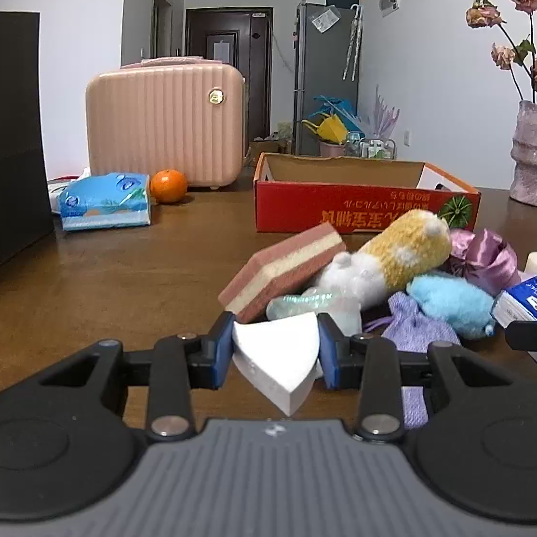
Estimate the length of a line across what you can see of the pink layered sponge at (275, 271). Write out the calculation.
Physical span ≈ 11.8 cm
Opposite edges: (223, 306), (336, 231)
Span in pixels = √((336 − 223)² + (306 − 231)²) = 136 px
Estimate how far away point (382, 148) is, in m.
2.087
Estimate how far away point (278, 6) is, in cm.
418.9
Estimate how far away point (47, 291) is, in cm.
32.2
